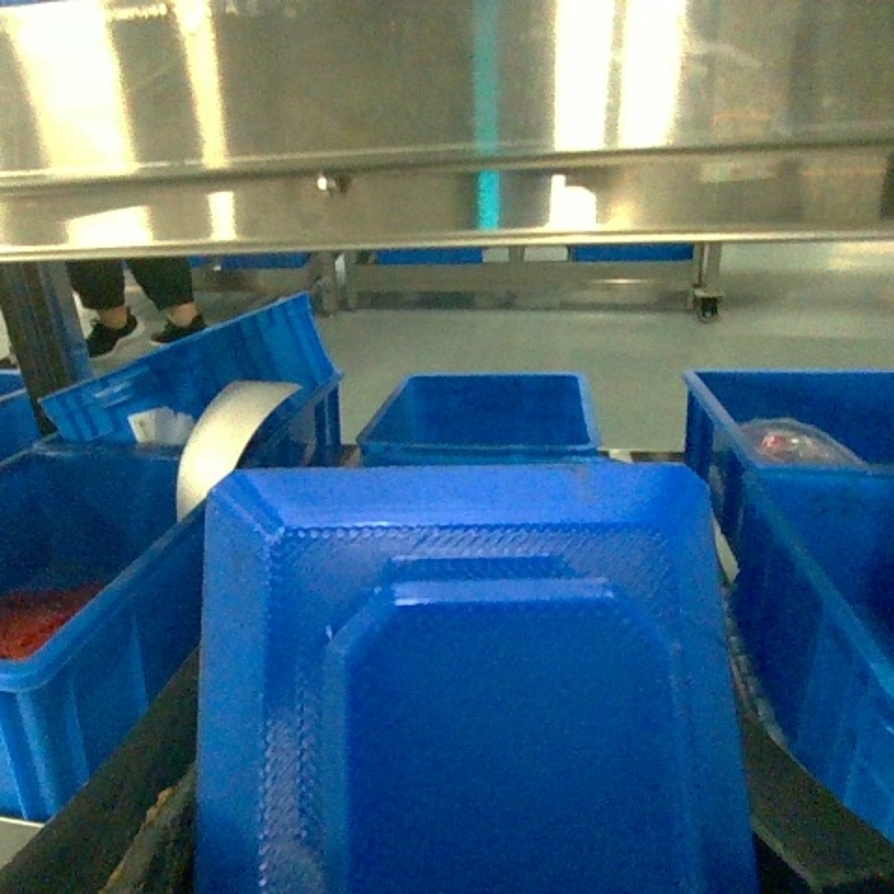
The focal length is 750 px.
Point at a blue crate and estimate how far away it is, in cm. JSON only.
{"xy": [455, 660], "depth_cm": 6.1}
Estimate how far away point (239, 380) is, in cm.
100.1
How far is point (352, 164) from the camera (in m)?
0.31
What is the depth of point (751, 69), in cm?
26.8
